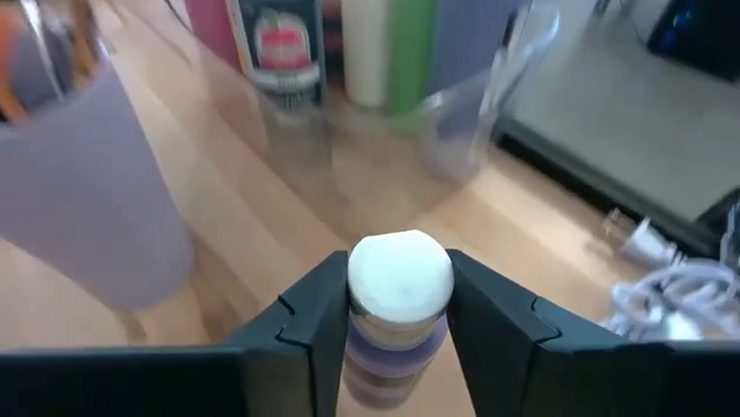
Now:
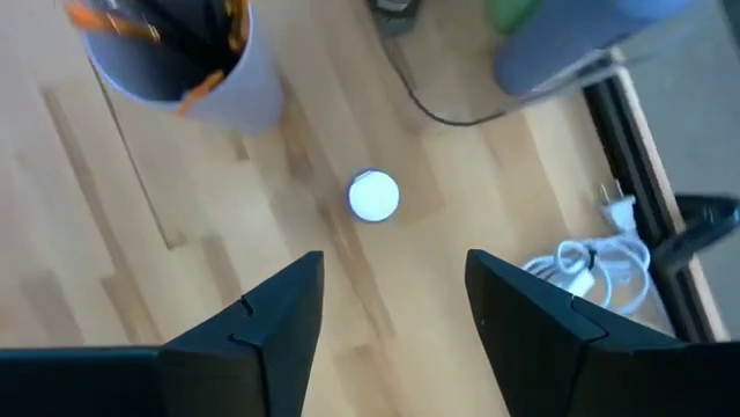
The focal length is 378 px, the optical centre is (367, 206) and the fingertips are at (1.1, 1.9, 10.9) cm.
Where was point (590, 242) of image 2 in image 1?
[649, 280]
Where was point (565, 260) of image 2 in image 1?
[641, 312]
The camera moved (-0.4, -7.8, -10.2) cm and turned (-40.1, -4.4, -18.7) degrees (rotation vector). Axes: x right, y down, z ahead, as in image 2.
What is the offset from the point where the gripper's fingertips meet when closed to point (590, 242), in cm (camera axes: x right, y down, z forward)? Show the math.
Same point in image 1: (649, 280)
Lens distortion: small
Without the rotation = (649, 280) rotated by (40.1, 4.4, 18.7) degrees = (709, 107)
Shift in y = 107 - 242 = -135 px
Pixels from centre = 107 - 206 = -99 px
Depth = (focal length * move down - pixels from centre * move ahead) / shift = (378 * (-7.8) - (-99) * (-10.2)) / (-135) = (-2948.4 - 1009.8) / (-135) = -3958.2 / (-135) = 29.3 cm
Right of the camera ~ 17.5 cm
Down from the camera ~ 2.8 cm
Offset = (right, down, depth) - fingertips = (17.5, 2.8, 29.3) - (1.1, 1.9, 10.9) = (16.4, 0.9, 18.4) cm
Between the fingers? no
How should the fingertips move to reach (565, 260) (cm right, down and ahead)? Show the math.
Same point in image 1: (641, 312)
Lens distortion: small
Without the rotation = (641, 312) rotated by (40.1, 4.4, 18.7) degrees = (673, 133)
Shift in y = 133 - 260 = -127 px
Pixels from centre = 133 - 206 = -73 px
Depth = (focal length * move down - pixels from centre * move ahead) / shift = (378 * (-7.8) - (-73) * (-10.2)) / (-127) = (-2948.4 - 744.6) / (-127) = -3693 / (-127) = 29.1 cm
Right of the camera ~ 15.4 cm
Down from the camera ~ 4.1 cm
Offset = (right, down, depth) - fingertips = (15.4, 4.1, 29.1) - (1.1, 1.9, 10.9) = (14.3, 2.2, 18.2) cm
Between the fingers? no
